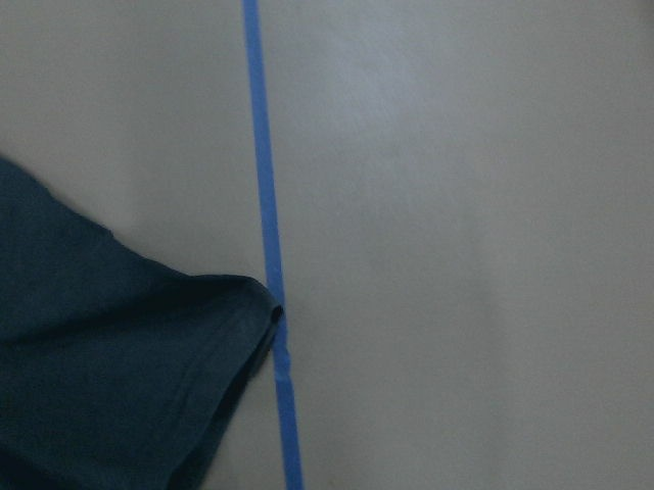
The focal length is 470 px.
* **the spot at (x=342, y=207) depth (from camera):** 28.7 cm.
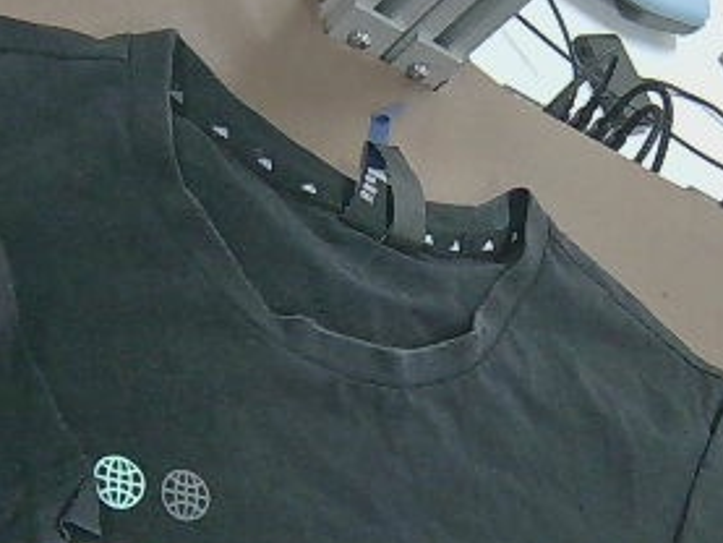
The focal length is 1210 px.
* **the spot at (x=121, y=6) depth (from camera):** 48.0 cm.
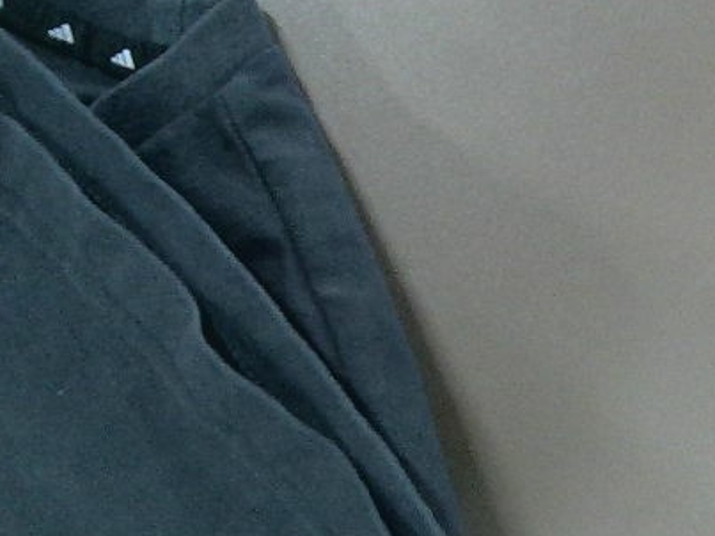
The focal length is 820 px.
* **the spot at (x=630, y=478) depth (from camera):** 20.0 cm.
